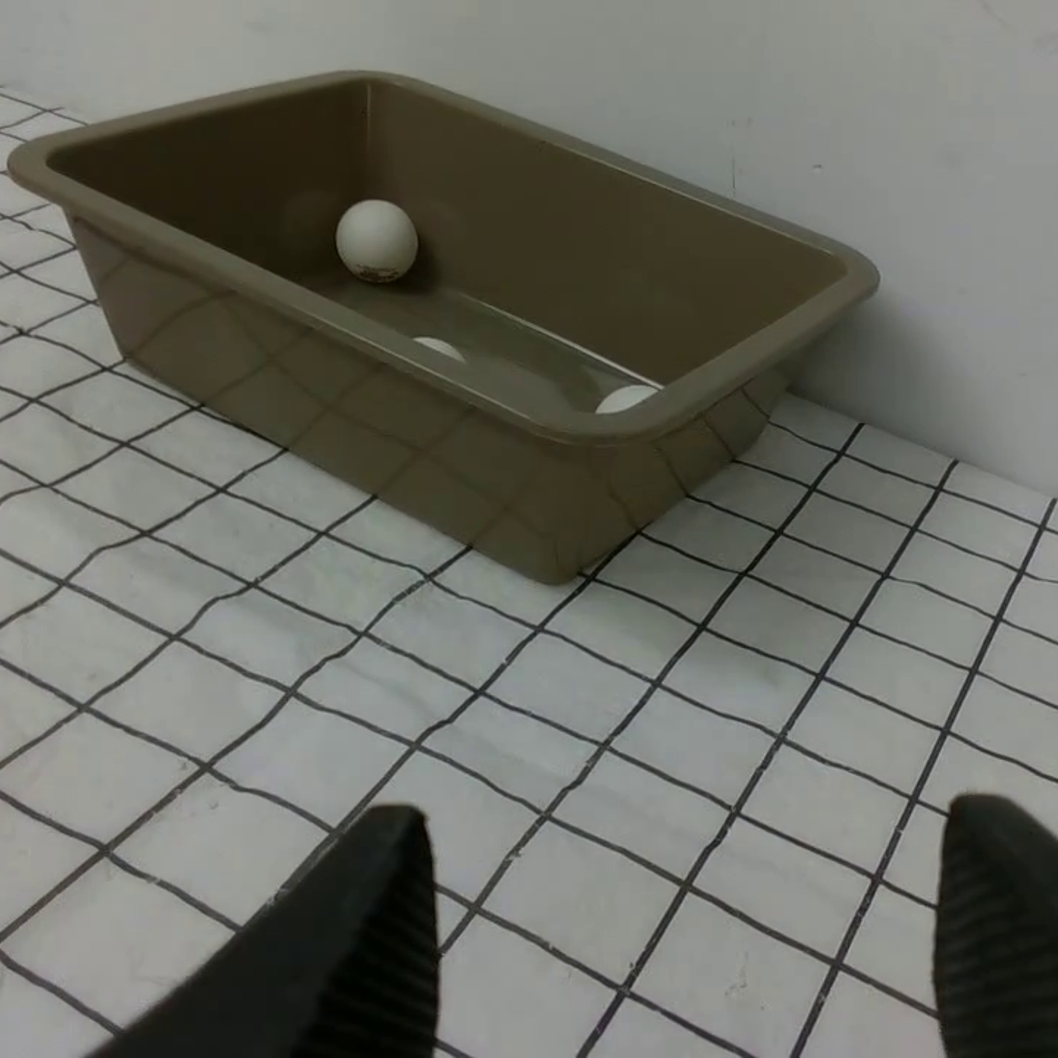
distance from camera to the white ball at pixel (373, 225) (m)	0.66
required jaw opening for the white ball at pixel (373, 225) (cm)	4
